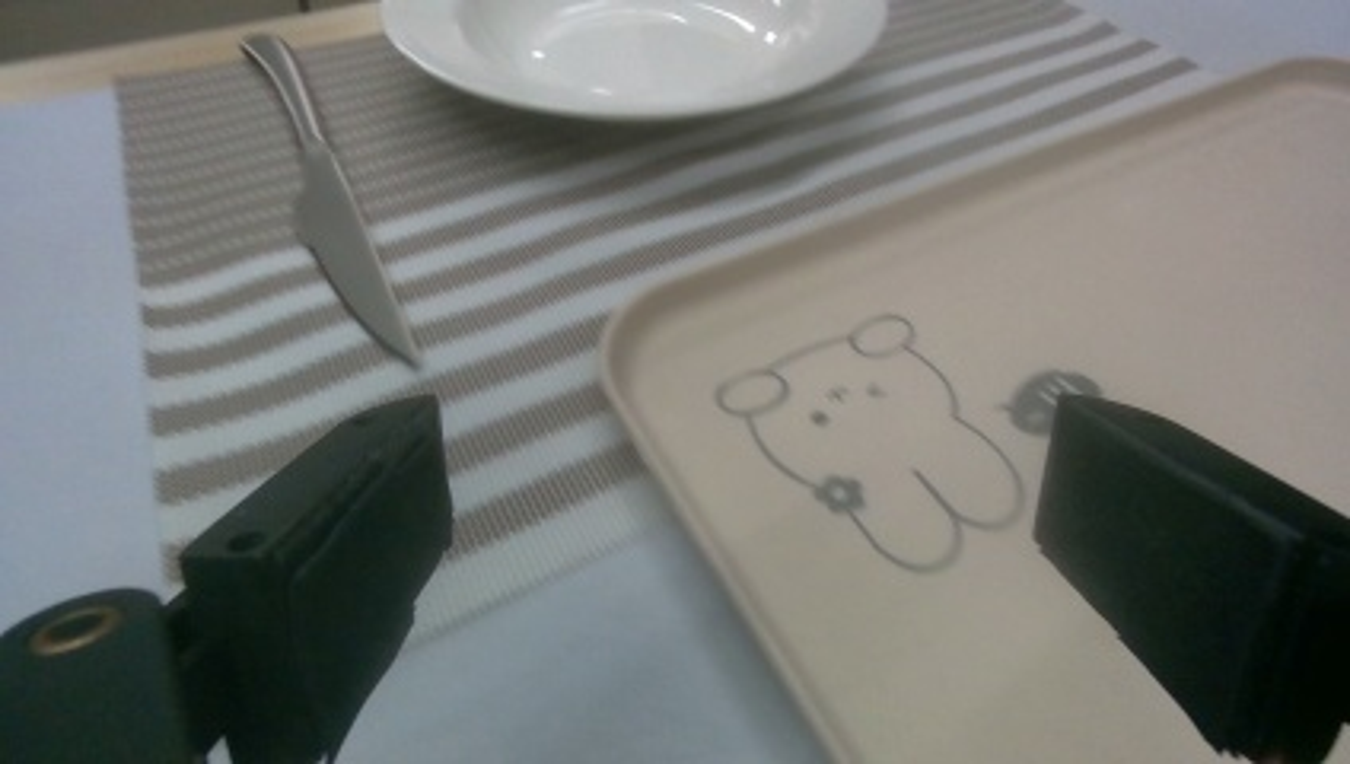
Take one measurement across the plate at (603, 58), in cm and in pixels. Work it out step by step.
Physical size ≈ 16.2 cm
Edges: (412, 60), (858, 60)
Apparent size = 858 - 412 = 446 px
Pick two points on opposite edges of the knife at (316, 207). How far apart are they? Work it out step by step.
Physical size ≈ 2.0 cm
Edges: (297, 216), (352, 192)
Apparent size = sqrt((352 - 297)^2 + (216 - 192)^2) = 60 px
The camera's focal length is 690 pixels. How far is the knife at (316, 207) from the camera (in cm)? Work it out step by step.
Depth = focal length * physical size / apparent size = 690 * 2.0 / 60 = 23.0 cm
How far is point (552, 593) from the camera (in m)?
0.161
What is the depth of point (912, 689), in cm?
14.9
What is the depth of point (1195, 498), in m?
0.069
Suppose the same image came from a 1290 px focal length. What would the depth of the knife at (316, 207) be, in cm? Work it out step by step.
Depth = focal length * physical size / apparent size = 1290 * 2.0 / 60 = 43.0 cm
